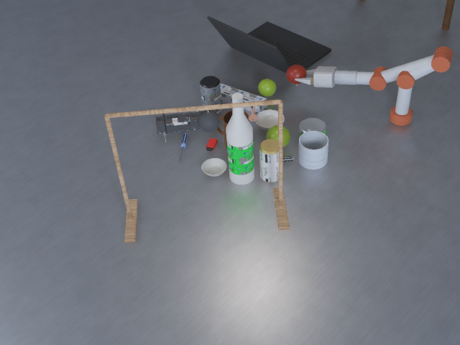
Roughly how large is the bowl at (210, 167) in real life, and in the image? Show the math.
Physical size ≈ 7.3 cm
Endpoints: (202, 167), (226, 167)
Size in pixels = 226 - 202 = 24 px
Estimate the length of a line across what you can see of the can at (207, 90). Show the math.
Physical size ≈ 6.6 cm
Endpoints: (200, 91), (220, 89)
Size in pixels = sqrt((220 - 200)^2 + (91 - 89)^2) = 20 px
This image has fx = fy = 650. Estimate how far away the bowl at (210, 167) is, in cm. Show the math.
Distance = focal length * physical size / size in pixels = 650 * 7.3 / 24 = 197.7 cm
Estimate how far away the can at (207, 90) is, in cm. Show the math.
Distance = focal length * physical size / size in pixels = 650 * 6.6 / 20 = 214.5 cm
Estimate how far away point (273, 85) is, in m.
2.227
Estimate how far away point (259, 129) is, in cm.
213.3
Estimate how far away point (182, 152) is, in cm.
205.9
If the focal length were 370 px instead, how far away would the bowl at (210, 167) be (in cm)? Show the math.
Distance = focal length * physical size / size in pixels = 370 * 7.3 / 24 = 112.5 cm
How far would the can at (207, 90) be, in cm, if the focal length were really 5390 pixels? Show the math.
Distance = focal length * physical size / size in pixels = 5390 * 6.6 / 20 = 1778.7 cm
